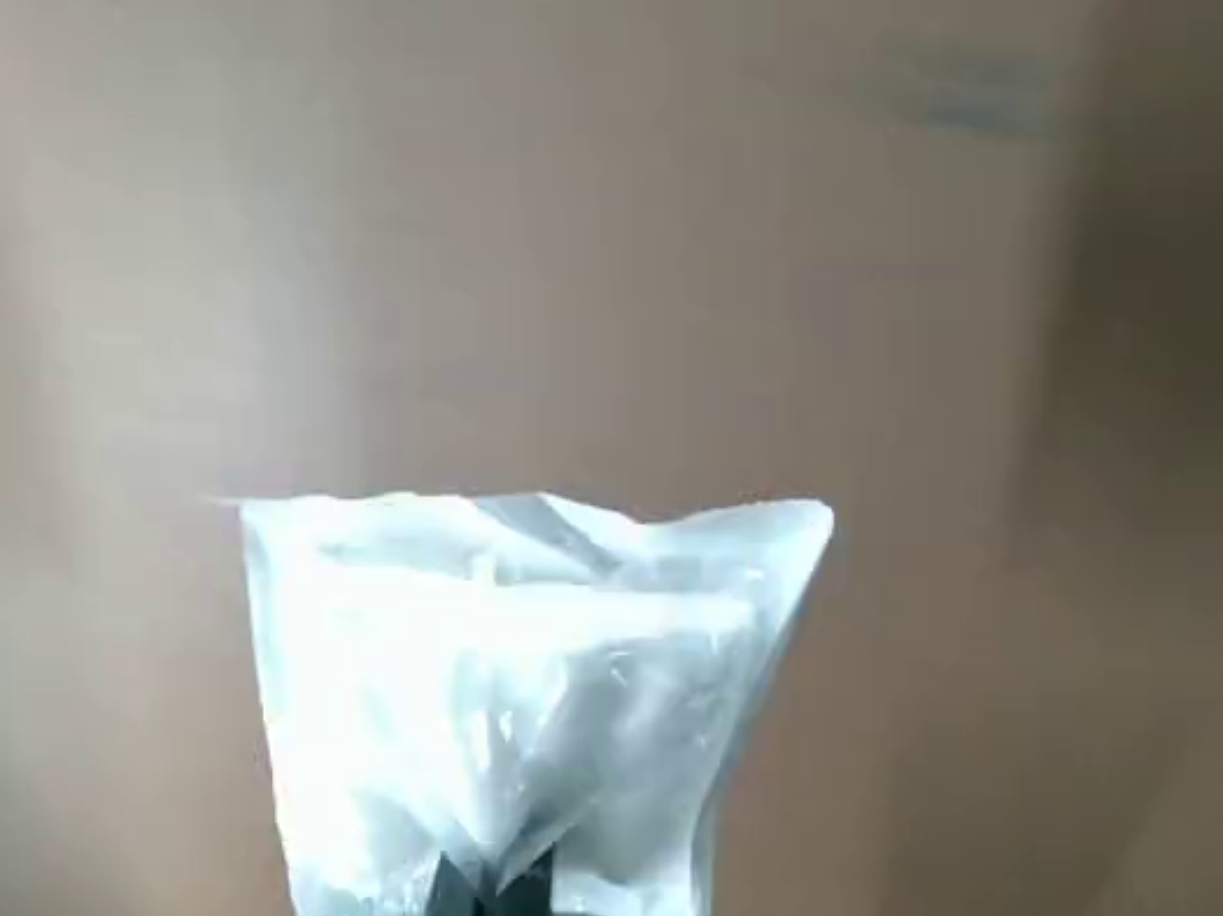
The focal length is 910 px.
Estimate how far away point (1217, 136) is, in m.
0.213
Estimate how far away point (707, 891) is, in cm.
21.3
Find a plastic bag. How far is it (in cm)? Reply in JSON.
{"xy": [502, 677], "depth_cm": 18.5}
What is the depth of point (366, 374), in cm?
30.1
